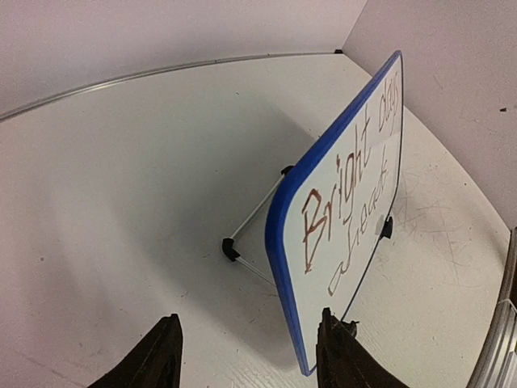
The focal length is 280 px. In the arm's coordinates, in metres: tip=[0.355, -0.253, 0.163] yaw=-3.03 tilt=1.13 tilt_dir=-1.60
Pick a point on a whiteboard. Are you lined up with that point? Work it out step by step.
Whiteboard: at (331, 205)
Where the gripper would land if lowered vertically: (201, 353)
Offset right in the picture ≈ 0.042 m
Offset up in the picture ≈ 0.061 m
Picture right, in the arm's axes = (cos(yaw), sin(yaw)) = (cos(-3.03), sin(-3.03)) = (-0.994, -0.111)
Picture up, in the arm's axes = (-sin(yaw), cos(yaw)) = (0.111, -0.994)
Move = offset right × picture right + offset up × picture up = 0.042 × (-0.994, -0.111) + 0.061 × (0.111, -0.994) = (-0.035, -0.065) m
New position = tip + move = (0.355, -0.253) + (-0.035, -0.065) = (0.320, -0.318) m
Distance to move = √((-0.035)² + (-0.065)²) = 0.074 m
Lined up (within 0.02 m)? 0.074 ≥ 0.02, so no
